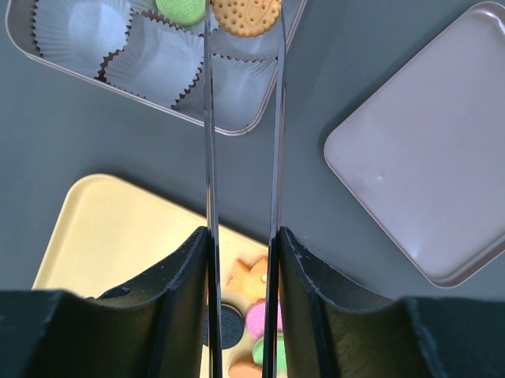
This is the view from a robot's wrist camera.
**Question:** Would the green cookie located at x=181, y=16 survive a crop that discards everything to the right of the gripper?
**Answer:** Yes.

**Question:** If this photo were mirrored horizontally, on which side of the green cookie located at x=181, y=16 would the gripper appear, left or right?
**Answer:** Left.

